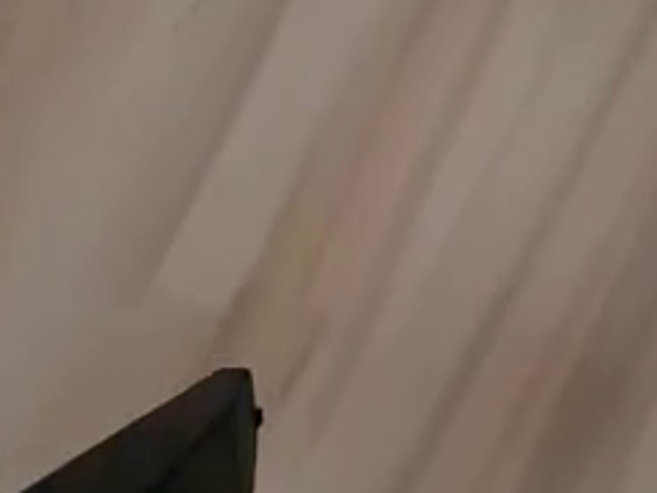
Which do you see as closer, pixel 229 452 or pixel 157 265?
pixel 229 452

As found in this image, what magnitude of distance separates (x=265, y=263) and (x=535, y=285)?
74 millimetres

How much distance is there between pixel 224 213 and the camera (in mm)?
253

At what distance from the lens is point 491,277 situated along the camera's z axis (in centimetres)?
24.2

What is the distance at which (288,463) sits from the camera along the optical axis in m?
0.245

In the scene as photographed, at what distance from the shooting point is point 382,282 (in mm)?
246

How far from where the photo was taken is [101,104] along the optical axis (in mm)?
259

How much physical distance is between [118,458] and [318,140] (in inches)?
7.01

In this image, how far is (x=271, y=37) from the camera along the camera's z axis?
0.836ft

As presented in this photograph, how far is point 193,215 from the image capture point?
25.4 centimetres

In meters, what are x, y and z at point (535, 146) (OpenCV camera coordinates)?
(0.057, -0.027, 0.243)

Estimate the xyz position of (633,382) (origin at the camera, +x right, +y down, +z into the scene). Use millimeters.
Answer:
(82, 37, 236)

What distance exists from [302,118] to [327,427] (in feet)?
0.278

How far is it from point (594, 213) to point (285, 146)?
87 millimetres

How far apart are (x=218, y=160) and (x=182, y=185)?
1.2cm

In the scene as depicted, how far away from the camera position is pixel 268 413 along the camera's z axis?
24.7 centimetres

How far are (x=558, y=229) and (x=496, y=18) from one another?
61 mm

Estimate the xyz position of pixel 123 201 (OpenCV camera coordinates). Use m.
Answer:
(-0.056, -0.012, 0.256)

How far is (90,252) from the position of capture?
25.7 cm

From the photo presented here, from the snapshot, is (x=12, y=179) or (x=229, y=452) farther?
(x=12, y=179)
